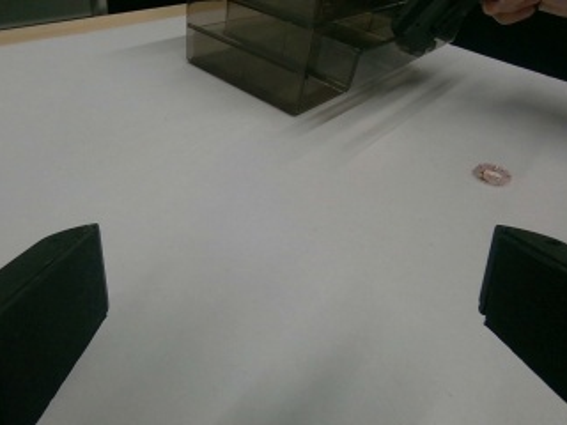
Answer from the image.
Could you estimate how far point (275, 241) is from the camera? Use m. About 0.213 m.
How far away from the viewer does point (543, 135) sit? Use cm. About 37.4 cm.
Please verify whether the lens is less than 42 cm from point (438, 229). Yes.
